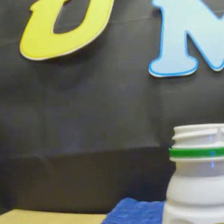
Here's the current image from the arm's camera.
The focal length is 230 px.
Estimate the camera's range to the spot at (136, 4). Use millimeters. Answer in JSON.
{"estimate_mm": 677}
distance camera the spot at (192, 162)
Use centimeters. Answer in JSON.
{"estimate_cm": 10.1}
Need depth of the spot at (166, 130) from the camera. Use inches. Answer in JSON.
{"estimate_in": 22.4}
